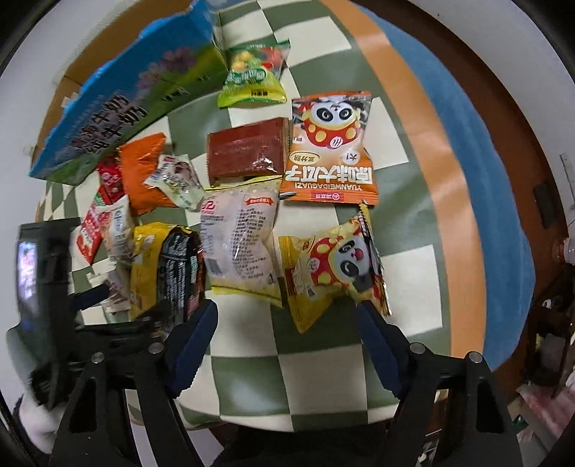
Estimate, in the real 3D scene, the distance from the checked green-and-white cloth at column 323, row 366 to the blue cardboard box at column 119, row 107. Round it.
36 centimeters.
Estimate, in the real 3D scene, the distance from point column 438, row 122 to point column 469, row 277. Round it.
14 centimeters.
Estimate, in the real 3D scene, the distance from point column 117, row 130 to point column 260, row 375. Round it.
36 centimeters.
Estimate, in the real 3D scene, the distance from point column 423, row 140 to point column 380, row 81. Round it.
8 centimeters.
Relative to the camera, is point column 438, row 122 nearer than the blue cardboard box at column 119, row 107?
Yes.
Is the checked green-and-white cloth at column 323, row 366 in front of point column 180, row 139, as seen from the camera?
Yes.
